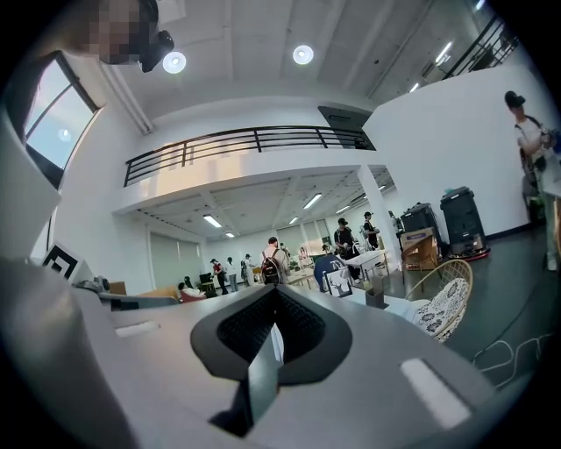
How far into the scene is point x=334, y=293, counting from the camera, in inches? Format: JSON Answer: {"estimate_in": 31.7}
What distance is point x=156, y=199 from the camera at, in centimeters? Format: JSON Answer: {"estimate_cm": 180.0}
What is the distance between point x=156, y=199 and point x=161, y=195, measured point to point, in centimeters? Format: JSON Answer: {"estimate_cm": 21.1}
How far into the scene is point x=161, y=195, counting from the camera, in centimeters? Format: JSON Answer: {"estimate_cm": 174.3}
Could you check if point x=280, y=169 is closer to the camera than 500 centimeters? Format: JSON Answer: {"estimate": true}
